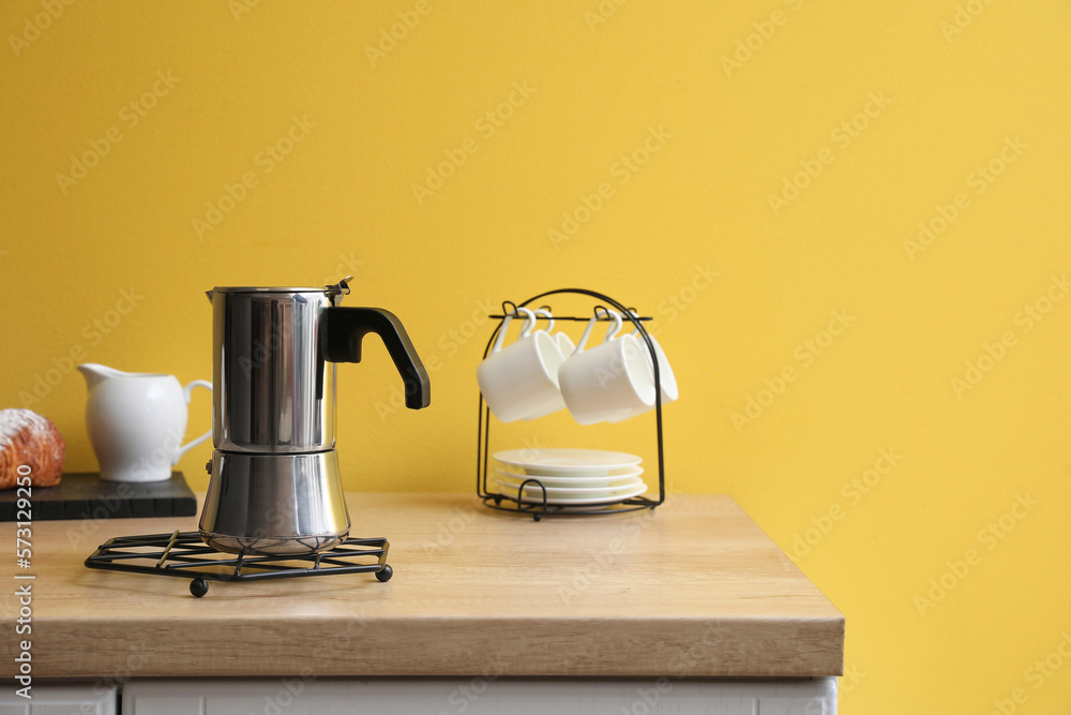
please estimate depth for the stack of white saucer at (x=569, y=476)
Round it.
Approximately 44 in.
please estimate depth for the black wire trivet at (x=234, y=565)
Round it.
Approximately 35 in.
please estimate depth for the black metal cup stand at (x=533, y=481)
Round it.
Approximately 43 in.
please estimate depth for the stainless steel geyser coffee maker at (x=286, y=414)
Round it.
Approximately 36 in.
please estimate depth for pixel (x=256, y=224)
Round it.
Approximately 48 in.
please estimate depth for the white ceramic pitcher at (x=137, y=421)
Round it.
Approximately 45 in.
